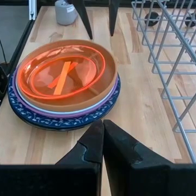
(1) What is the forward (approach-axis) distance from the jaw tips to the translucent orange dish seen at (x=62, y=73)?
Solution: 0.234 m
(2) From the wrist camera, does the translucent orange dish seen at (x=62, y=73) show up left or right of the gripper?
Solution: left
